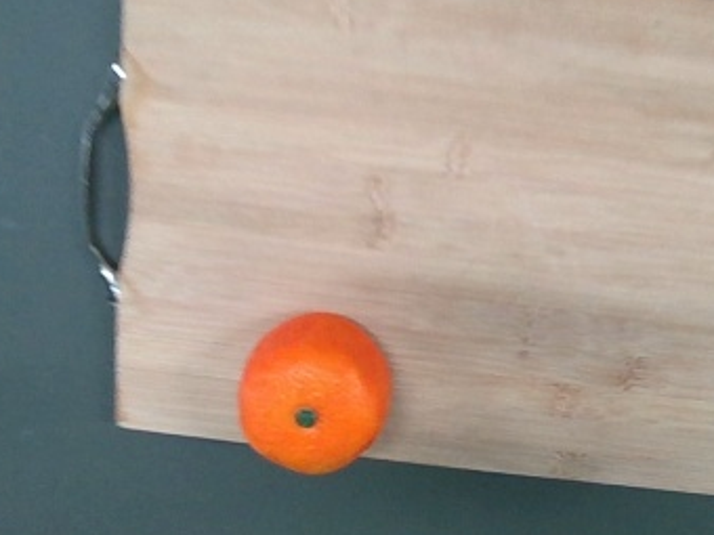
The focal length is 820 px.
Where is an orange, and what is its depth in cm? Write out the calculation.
Location: (316, 391)
Edge pixels: (279, 465), (352, 318)
Size in pixels = √((352 - 279)² + (465 - 318)²) = 164 px
True size ≈ 7.5 cm
Depth = focal length · true size / size in pixels = 820 · 7.5 / 164 = 37.5 cm
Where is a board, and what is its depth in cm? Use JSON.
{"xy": [490, 187], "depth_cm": 37.1}
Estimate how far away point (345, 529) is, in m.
0.439
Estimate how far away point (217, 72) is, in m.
0.353
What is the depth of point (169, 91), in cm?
35.6
